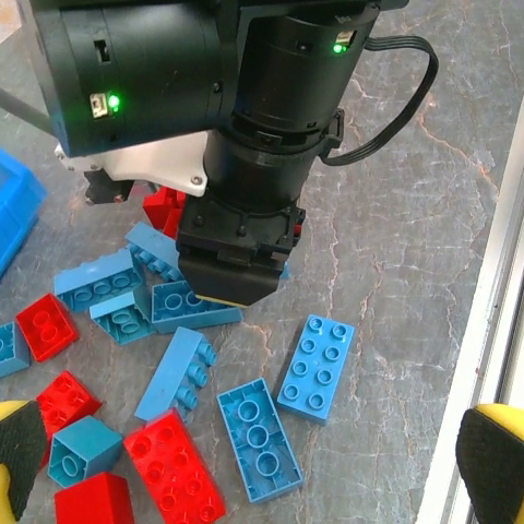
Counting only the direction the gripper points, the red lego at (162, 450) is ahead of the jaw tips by 3.9 inches.
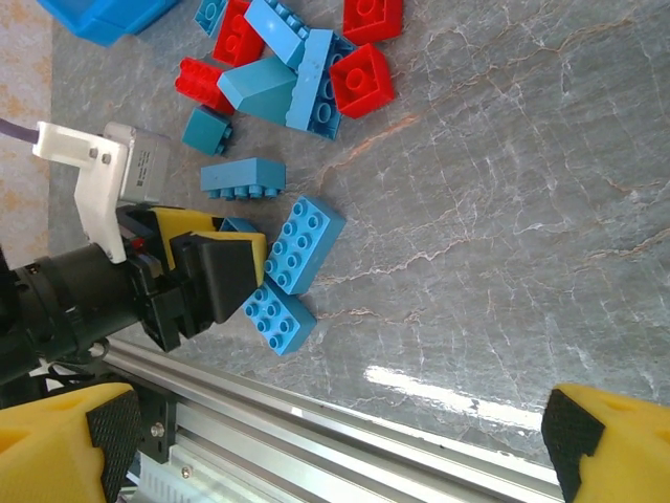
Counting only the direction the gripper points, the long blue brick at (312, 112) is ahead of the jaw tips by 8.1 inches.
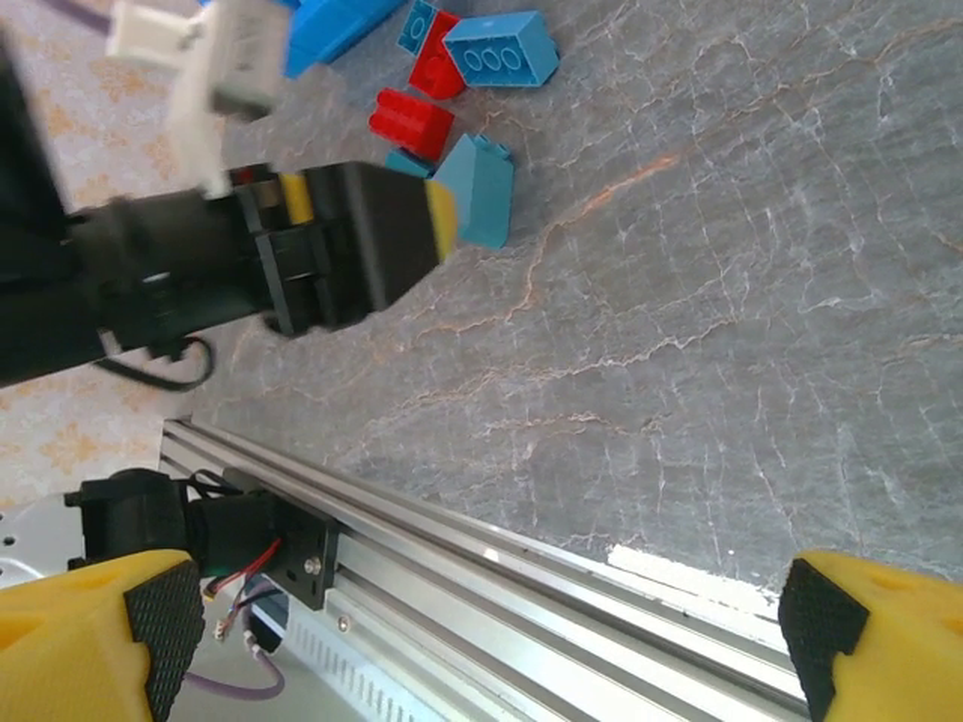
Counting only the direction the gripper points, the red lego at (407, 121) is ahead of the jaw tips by 13.6 inches.
